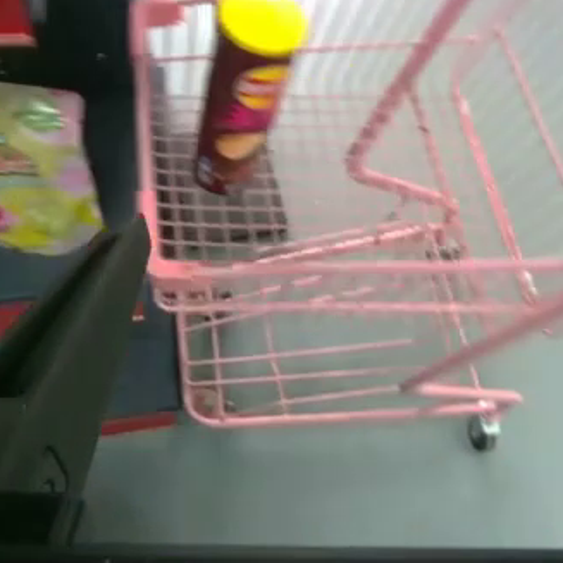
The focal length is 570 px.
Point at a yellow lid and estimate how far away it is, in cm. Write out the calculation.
Position in the image: (262, 19)
Edge pixels: (218, 15), (305, 27)
Size in pixels = √((305 - 218)² + (27 - 15)²) = 88 px
Real size ≈ 6.7 cm
Distance from the camera = focal length × real size / size in pixels = 570 × 6.7 / 88 = 43.4 cm
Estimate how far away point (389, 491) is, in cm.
106.7
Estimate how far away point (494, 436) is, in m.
1.098
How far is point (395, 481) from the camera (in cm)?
107.5
